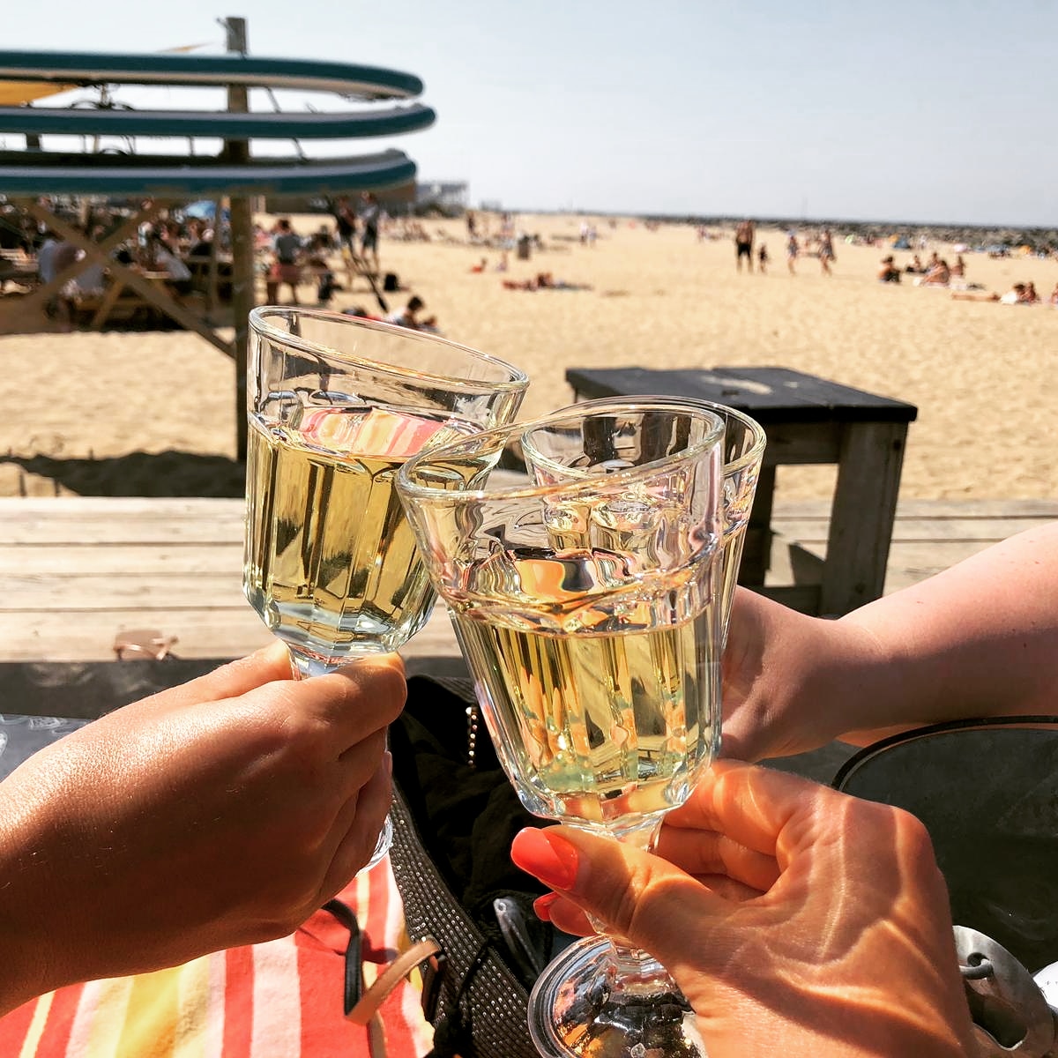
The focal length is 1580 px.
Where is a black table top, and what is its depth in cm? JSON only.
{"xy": [747, 392], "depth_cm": 280.4}
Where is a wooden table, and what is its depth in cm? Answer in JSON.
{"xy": [800, 440], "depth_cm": 276.2}
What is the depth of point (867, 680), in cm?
140.1
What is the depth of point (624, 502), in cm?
107.9
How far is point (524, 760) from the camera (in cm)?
115.5
